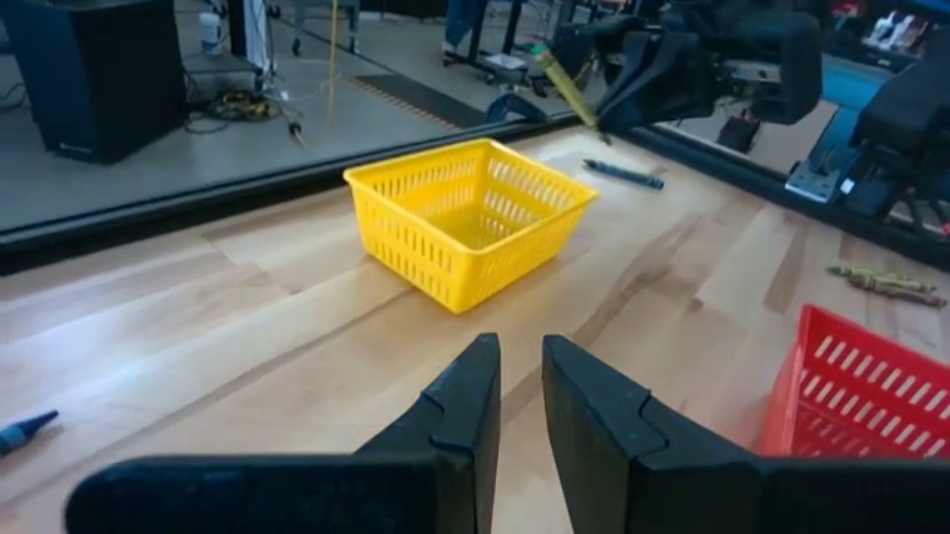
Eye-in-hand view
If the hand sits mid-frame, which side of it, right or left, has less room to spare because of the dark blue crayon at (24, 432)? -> Left.
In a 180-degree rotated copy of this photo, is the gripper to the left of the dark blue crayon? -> Yes.
